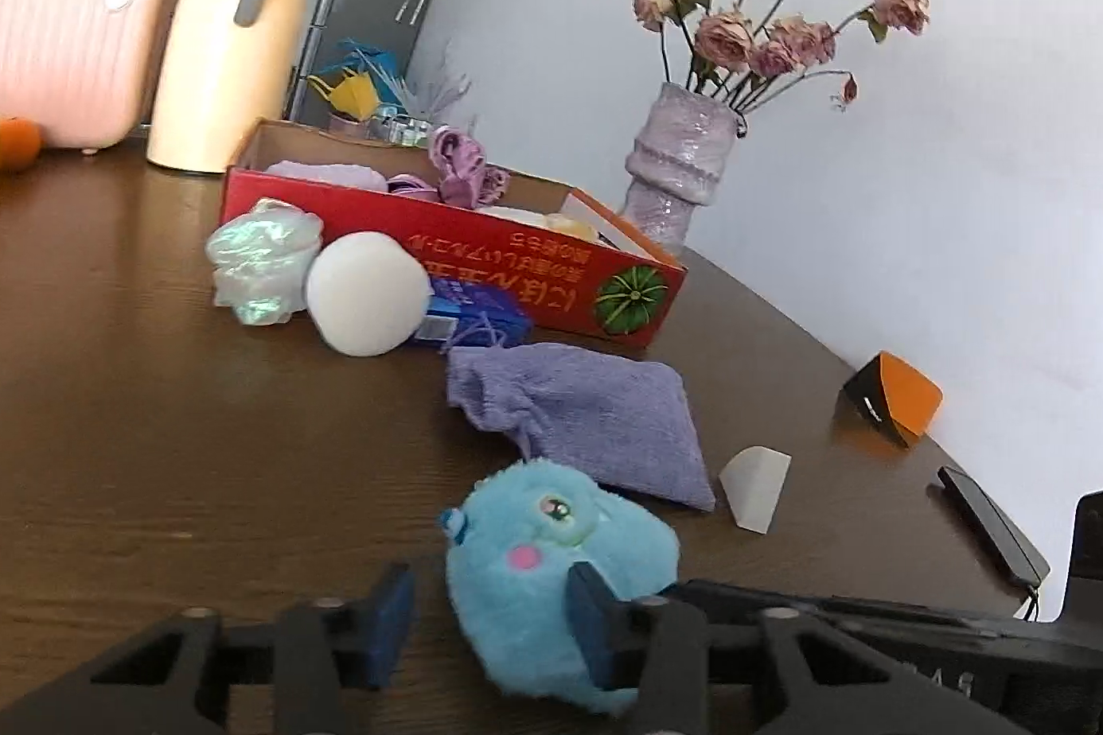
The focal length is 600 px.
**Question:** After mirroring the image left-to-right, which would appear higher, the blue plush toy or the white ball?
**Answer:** the white ball

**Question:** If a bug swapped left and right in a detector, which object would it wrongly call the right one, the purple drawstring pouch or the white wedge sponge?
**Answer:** the purple drawstring pouch

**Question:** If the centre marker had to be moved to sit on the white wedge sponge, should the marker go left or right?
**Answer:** right

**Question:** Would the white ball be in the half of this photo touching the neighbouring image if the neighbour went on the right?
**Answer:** no

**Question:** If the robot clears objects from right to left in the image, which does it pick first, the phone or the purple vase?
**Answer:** the phone

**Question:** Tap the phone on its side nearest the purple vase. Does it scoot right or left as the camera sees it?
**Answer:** right

